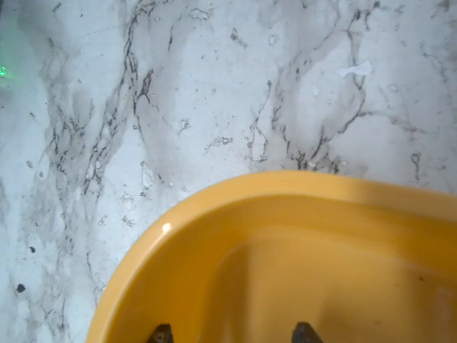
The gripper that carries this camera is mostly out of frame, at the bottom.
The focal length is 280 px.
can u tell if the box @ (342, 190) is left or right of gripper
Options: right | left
right
